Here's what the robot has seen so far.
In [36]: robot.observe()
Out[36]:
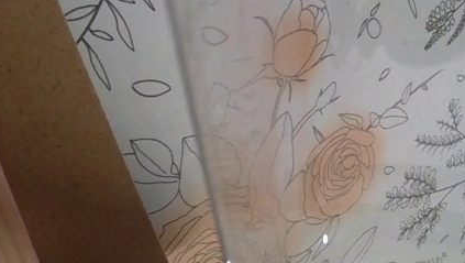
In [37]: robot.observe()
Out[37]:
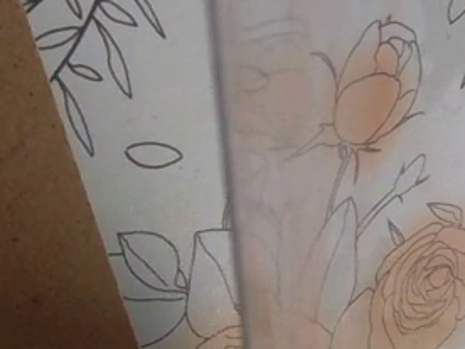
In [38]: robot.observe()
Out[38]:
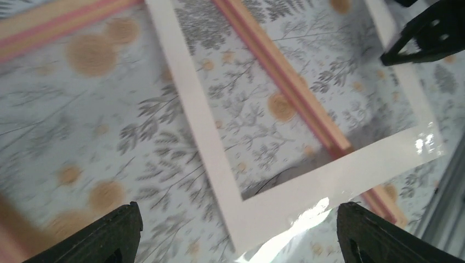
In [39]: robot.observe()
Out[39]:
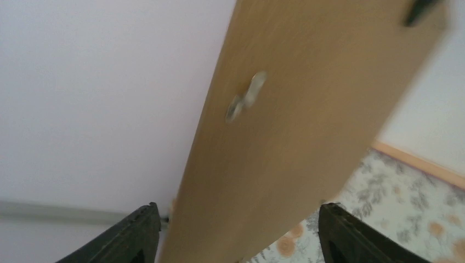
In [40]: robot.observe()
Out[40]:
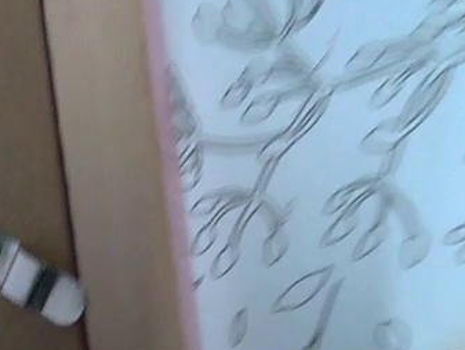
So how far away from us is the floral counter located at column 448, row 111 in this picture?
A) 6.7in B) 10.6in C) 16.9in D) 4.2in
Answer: D)
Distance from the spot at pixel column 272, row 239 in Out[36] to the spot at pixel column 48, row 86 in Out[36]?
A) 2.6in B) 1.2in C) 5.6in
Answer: A)
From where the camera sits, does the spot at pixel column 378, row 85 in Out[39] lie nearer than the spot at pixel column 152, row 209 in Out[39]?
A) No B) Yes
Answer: A)
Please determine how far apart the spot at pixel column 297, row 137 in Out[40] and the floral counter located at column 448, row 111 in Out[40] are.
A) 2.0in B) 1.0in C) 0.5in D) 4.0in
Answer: B)
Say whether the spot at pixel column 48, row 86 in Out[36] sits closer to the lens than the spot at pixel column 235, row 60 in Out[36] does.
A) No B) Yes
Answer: B)
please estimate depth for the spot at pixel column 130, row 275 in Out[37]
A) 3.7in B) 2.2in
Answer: A)
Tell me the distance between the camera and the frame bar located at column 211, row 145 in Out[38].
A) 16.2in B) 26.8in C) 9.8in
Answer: C)
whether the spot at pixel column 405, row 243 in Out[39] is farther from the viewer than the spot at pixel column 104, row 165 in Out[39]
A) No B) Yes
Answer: A)
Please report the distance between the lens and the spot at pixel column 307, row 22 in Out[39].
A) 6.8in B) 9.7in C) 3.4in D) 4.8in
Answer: D)
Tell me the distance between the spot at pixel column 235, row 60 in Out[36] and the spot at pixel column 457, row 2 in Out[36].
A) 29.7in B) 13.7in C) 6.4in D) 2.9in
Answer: D)
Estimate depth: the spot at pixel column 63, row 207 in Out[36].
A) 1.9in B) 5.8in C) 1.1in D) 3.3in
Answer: D)
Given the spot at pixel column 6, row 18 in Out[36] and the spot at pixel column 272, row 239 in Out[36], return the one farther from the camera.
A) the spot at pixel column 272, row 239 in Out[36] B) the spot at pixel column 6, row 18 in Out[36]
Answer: A)
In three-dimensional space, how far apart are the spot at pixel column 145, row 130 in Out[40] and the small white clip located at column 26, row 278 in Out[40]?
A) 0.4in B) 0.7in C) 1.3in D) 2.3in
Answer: C)
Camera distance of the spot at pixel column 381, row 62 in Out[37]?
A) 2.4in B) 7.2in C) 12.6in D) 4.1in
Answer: D)
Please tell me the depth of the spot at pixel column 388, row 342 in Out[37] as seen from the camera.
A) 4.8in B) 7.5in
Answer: A)
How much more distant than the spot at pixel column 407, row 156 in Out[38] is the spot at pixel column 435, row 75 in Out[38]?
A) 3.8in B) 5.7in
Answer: A)
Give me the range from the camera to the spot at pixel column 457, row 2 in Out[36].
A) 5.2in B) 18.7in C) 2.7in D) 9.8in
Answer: A)
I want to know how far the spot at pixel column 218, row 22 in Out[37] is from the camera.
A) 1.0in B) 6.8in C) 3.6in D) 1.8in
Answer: C)
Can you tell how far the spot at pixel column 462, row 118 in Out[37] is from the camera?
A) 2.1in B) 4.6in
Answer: B)
